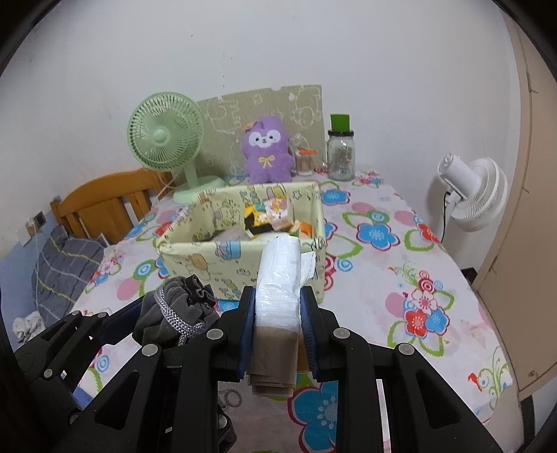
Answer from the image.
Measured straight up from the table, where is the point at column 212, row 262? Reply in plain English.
Its height is 0.078 metres.
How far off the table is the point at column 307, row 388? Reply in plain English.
It's 0.000 metres up.
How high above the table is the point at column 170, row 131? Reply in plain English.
Its height is 0.209 metres.
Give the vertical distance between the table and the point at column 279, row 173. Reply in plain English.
Its height is 0.034 metres.
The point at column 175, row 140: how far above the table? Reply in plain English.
Its height is 0.184 metres.
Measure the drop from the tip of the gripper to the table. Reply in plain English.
The tips are 0.113 metres up.
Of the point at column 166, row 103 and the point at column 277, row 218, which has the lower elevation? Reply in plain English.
The point at column 277, row 218 is lower.
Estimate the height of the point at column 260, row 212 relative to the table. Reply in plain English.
It's 0.070 metres up.
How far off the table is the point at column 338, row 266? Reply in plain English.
Its height is 0.000 metres.
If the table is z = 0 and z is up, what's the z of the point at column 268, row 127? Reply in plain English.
Its height is 0.154 metres.
